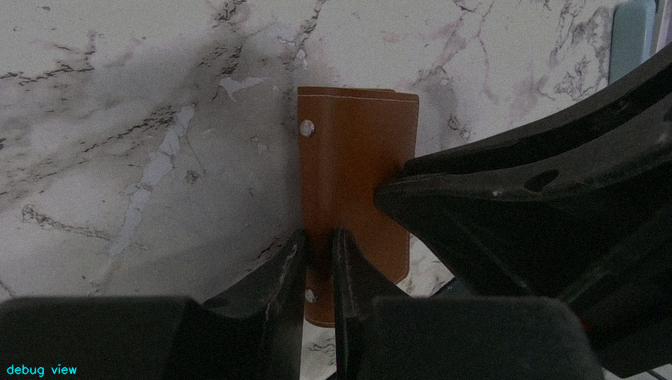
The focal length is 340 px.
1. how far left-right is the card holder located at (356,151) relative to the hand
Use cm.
1.5 to the right
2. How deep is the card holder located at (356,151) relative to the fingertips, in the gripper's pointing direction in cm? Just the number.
2.7
